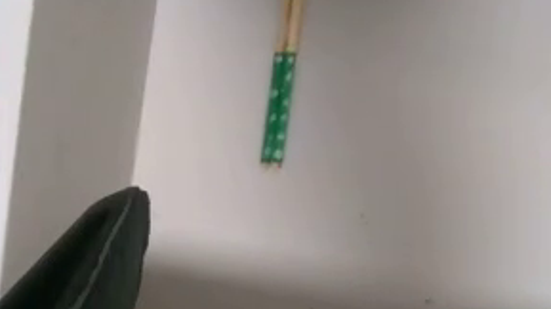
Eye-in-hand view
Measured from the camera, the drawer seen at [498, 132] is 399 millimetres away.
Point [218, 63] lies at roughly 423 millimetres from the camera.
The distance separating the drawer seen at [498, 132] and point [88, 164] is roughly 252 millimetres.
